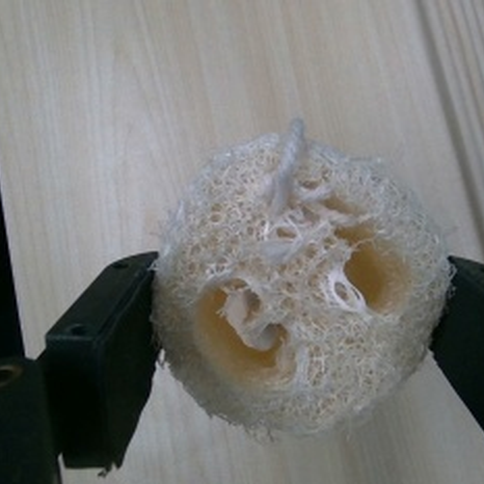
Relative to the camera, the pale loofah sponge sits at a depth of 7.6 cm.
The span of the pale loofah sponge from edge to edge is 5.1 cm.
